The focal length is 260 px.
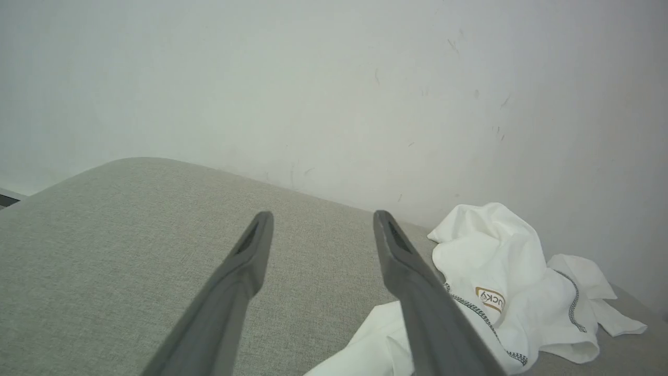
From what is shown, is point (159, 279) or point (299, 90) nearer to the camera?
point (159, 279)

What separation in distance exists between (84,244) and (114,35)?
467 mm

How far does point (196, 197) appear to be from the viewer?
0.36m

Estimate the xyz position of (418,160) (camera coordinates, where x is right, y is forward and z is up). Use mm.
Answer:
(189, 566, 50)

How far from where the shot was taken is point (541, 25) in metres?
0.44

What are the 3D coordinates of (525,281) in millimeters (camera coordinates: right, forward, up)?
(238, 309, -121)

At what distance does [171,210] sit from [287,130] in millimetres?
296

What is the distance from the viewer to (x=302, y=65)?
0.50 meters

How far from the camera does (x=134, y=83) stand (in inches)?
20.52

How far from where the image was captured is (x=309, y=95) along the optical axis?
52.0cm

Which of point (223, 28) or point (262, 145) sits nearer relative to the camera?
point (223, 28)

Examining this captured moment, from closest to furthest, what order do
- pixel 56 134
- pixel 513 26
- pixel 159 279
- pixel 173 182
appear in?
pixel 159 279
pixel 173 182
pixel 513 26
pixel 56 134

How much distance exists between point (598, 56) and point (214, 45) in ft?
2.42

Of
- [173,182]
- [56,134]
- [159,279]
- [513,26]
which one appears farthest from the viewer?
[56,134]

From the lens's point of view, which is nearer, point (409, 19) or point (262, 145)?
point (409, 19)

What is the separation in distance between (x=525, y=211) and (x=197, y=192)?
70.3 cm

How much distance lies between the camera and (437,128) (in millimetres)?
533

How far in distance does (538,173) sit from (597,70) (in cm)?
22.5

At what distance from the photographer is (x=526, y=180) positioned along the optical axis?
22.53 inches

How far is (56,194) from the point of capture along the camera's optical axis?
303mm

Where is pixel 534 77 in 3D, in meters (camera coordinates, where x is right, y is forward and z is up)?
(0.390, 0.480, 0.205)

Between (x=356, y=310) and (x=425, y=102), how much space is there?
16.63 inches

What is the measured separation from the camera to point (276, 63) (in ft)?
1.63
